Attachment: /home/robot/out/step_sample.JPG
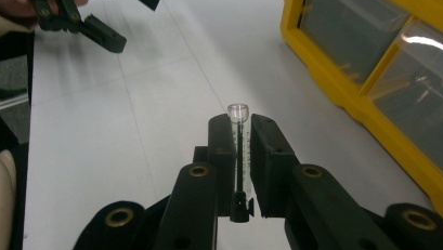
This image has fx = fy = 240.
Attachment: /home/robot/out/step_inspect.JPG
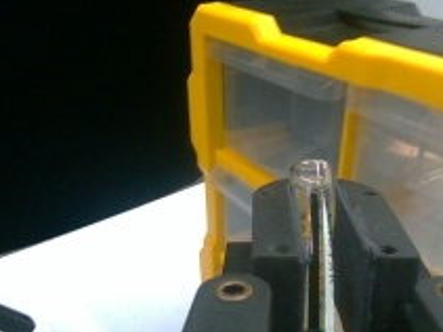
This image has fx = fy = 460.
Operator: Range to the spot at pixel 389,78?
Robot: 190 mm.
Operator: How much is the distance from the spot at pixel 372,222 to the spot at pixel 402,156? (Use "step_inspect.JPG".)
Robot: 134 mm.
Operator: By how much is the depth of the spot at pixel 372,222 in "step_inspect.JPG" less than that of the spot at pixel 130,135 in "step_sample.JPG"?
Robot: 157 mm.
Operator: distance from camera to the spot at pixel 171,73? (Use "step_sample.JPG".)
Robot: 288 mm.
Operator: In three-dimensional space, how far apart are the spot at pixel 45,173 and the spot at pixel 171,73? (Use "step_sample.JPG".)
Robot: 167 mm.
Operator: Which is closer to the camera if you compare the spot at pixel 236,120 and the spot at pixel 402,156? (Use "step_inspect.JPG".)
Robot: The spot at pixel 402,156.
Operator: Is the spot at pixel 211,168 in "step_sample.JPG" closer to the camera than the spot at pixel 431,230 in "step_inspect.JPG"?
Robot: Yes.
